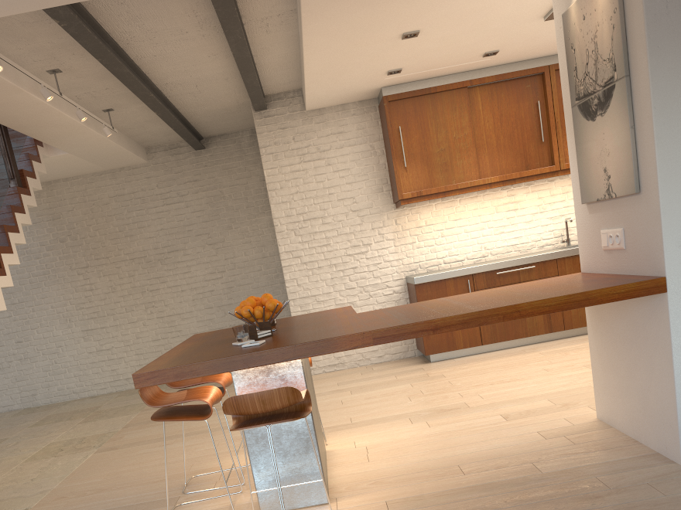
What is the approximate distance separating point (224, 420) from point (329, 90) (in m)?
3.30

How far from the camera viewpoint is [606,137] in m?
3.58

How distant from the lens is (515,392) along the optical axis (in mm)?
5174

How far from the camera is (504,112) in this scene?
727 centimetres

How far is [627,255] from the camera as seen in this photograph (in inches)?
138

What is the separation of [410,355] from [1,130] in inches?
184

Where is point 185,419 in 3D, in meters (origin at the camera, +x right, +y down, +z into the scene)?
(-0.82, 0.86, 3.45)

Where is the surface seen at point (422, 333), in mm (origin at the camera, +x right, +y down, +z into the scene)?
(377, 361, 3113)

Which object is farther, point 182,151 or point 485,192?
point 182,151

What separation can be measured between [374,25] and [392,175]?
89.7 inches

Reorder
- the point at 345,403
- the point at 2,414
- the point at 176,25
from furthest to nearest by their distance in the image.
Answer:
1. the point at 2,414
2. the point at 345,403
3. the point at 176,25

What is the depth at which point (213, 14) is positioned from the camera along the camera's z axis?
5.06 meters

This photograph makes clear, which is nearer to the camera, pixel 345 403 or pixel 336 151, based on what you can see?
pixel 345 403

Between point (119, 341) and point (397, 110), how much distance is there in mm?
4743

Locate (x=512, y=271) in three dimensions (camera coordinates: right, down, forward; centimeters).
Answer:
(176, 18, 704)

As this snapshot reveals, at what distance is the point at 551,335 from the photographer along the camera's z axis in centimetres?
713

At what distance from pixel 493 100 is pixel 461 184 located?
2.87 feet

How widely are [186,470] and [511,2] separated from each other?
4.08 meters

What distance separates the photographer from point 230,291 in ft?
29.7

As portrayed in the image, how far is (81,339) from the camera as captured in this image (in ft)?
29.5

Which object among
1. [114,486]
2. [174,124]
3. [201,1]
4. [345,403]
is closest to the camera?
[114,486]

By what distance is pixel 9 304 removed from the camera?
895 cm

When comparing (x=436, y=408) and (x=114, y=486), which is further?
(x=436, y=408)
